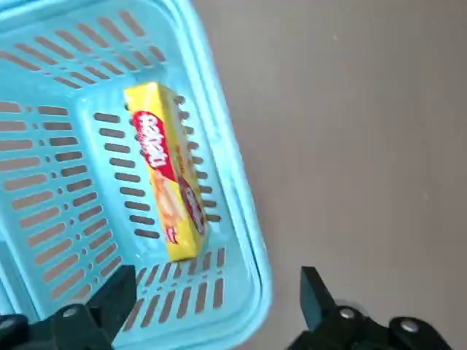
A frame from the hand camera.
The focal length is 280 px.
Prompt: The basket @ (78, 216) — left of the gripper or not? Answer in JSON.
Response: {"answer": true}

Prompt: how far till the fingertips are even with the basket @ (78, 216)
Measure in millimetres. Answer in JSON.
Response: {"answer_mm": 181}

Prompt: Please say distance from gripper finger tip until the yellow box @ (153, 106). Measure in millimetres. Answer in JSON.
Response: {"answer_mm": 207}

